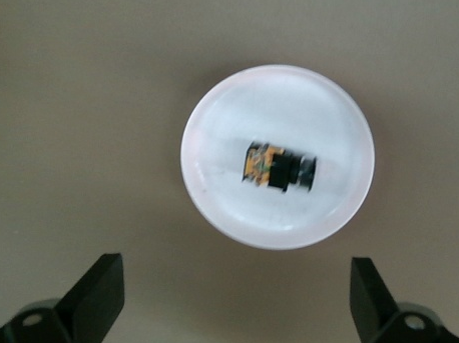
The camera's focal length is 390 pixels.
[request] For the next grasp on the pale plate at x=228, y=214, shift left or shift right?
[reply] Left
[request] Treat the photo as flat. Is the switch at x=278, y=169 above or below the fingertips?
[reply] Above
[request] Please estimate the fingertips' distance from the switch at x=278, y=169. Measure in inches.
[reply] ~8 inches
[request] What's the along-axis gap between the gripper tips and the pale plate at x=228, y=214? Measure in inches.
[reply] ~9 inches
